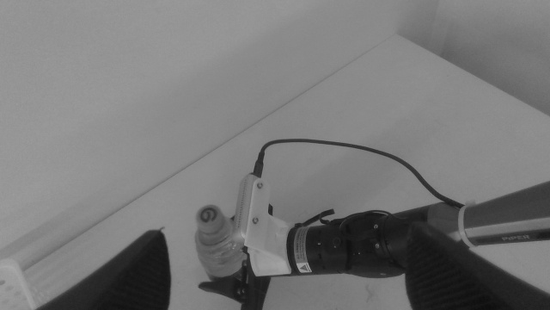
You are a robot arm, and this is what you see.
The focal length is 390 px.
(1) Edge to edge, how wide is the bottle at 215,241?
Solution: 45mm
